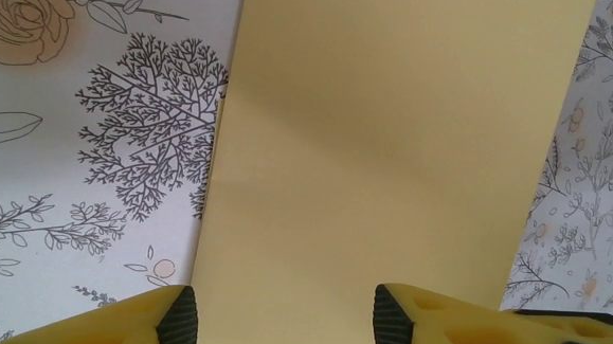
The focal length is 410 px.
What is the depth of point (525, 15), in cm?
13.6
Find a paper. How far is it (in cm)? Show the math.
Position in the image: (412, 25)
Edge pixels: (224, 106), (539, 167)
Size in the image = √((539 - 224)² + (167 - 106)²) = 321 px
Real size ≈ 11.2 cm
Depth = focal length × real size / size in the image = 410 × 11.2 / 321 = 14.3 cm
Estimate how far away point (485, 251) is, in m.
0.149
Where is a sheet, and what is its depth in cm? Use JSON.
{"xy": [87, 12], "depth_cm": 11.4}
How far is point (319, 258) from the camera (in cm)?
15.0
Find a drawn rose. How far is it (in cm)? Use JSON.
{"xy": [6, 13], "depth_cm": 10.6}
